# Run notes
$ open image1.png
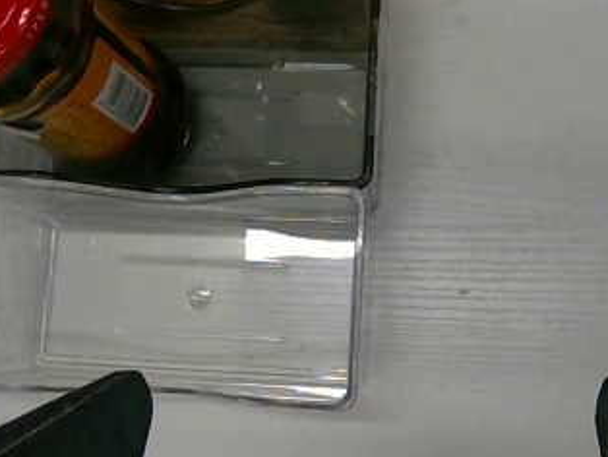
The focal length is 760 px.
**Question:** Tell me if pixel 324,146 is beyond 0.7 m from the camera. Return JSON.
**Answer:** {"result": false}

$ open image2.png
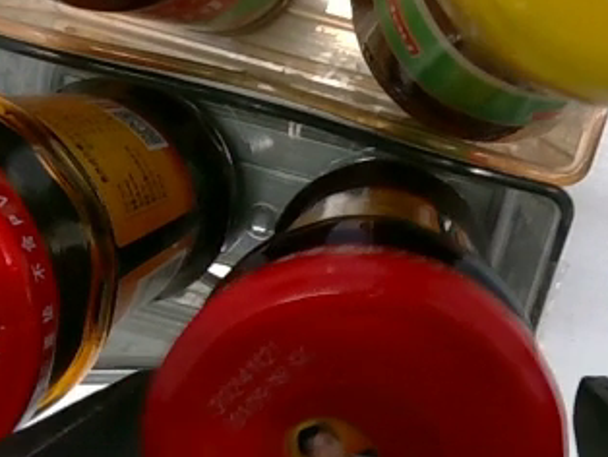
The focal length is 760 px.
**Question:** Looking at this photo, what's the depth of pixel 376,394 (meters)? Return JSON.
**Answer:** {"result_m": 0.105}

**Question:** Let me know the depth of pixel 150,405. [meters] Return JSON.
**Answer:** {"result_m": 0.114}

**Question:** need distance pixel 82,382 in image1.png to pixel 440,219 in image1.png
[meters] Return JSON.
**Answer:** {"result_m": 0.175}

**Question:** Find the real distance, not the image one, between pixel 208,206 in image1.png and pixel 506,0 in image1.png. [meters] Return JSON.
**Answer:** {"result_m": 0.164}

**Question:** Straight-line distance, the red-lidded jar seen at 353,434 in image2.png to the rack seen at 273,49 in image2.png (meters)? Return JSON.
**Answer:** {"result_m": 0.129}

